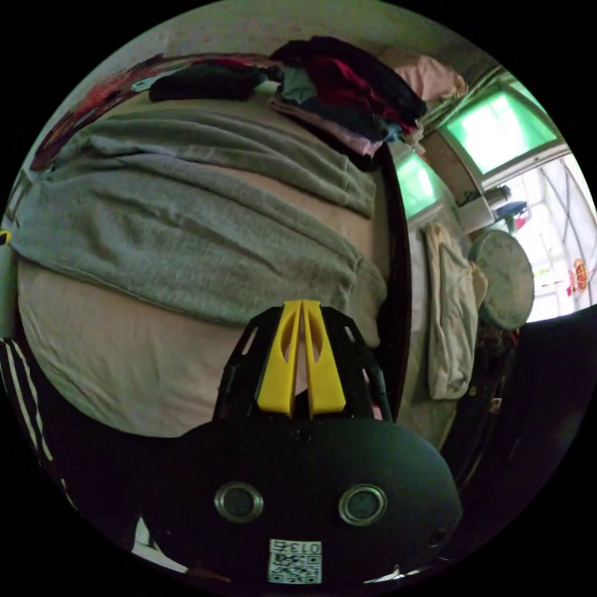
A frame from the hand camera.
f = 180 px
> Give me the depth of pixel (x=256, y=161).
Approximately 29.7cm.
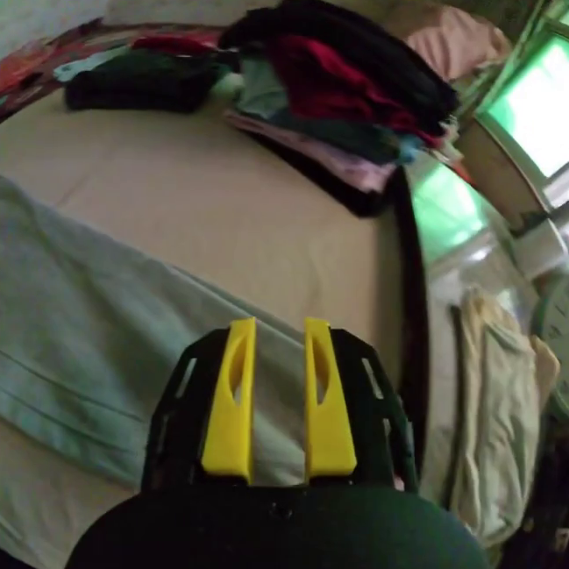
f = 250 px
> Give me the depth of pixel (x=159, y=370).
Approximately 26.7cm.
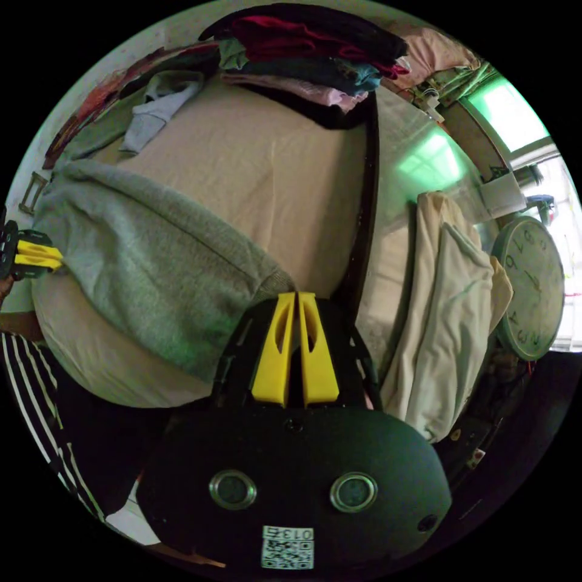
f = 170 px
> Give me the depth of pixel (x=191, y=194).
Approximately 26.3cm.
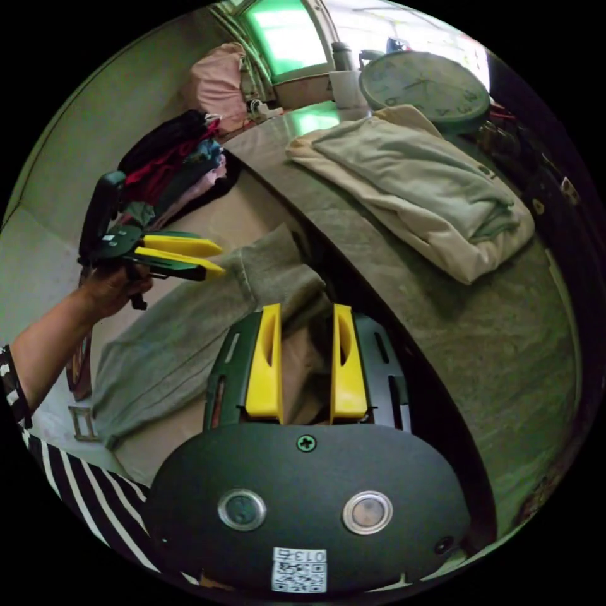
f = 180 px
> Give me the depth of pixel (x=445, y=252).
Approximately 16.8cm.
